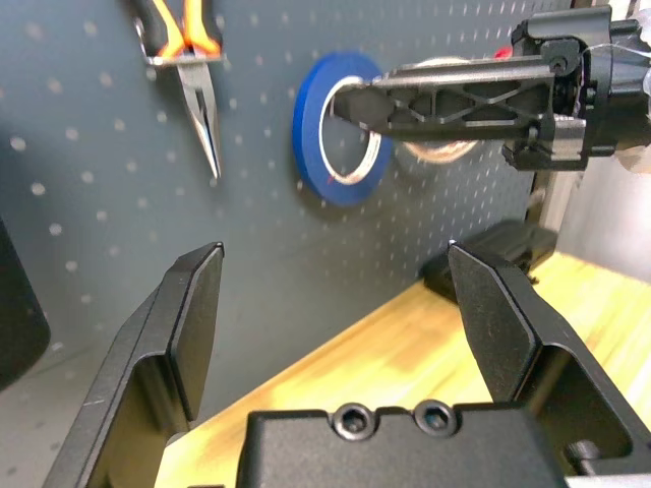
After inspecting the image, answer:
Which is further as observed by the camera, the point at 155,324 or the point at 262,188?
the point at 262,188

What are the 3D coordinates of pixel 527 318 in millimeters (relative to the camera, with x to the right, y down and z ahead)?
(44, 16, 86)

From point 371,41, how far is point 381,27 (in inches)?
0.60

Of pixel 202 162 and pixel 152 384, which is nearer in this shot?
pixel 152 384

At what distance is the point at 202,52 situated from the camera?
0.207 m

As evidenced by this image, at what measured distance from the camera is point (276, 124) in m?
0.285

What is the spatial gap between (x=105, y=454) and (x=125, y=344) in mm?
23

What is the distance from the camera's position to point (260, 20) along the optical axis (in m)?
0.254

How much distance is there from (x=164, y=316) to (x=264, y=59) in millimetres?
224

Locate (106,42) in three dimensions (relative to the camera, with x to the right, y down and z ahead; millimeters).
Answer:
(-110, -103, 201)

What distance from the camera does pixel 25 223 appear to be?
0.204 metres

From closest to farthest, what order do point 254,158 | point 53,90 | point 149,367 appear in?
point 149,367, point 53,90, point 254,158

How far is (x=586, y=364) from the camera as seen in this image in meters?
0.076

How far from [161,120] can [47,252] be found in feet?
0.313

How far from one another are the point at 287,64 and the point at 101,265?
0.584 ft

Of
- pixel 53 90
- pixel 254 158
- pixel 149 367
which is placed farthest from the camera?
pixel 254 158

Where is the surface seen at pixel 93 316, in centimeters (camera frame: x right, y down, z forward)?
(-14.2, 4.3, 24.4)

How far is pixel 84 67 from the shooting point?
19.8cm

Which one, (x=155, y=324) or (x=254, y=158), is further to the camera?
(x=254, y=158)

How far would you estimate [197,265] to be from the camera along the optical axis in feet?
0.345

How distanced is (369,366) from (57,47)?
351 millimetres

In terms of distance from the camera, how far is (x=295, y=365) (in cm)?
40.3

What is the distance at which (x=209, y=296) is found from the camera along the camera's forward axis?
0.109 meters
